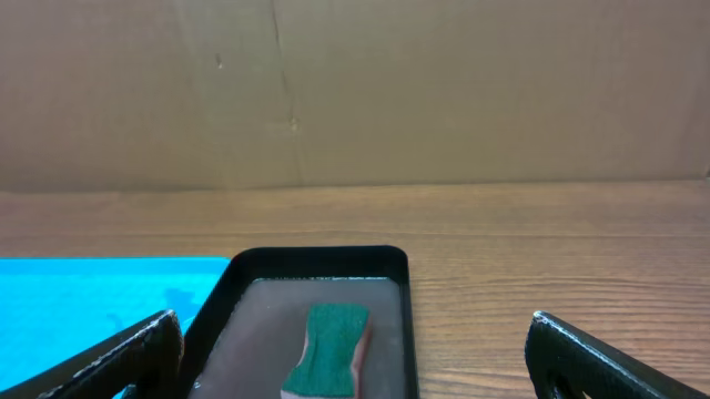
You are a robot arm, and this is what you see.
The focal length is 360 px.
**Question:** Distance from the jaw tips to the green sponge along the approach axis (inches)? No need to be exact. Leave out the unit.
**Answer:** 4

**Question:** Give me the in-plane correction for aiming the gripper at the green sponge. [inches] No need to be exact. Leave out the unit. Positive means right and up.
**Answer:** (-1, -6)

